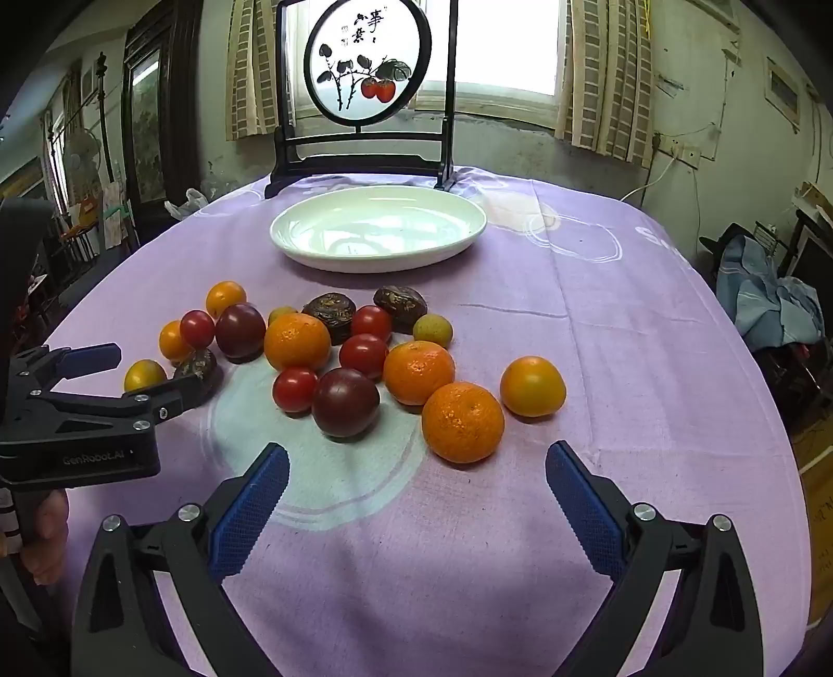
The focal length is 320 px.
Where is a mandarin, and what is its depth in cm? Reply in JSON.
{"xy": [463, 422], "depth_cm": 15.3}
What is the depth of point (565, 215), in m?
0.441
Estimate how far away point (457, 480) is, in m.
0.162
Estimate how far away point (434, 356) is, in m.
0.185
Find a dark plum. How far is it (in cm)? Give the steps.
Location: (345, 402)
Opposite edges: (339, 439), (351, 369)
Apparent size = sqrt((351 - 339)^2 + (439 - 369)^2) = 71 px
Real size ≈ 3.9 cm
Distance = focal length * real size / apparent size = 320 * 3.9 / 71 = 17.6 cm
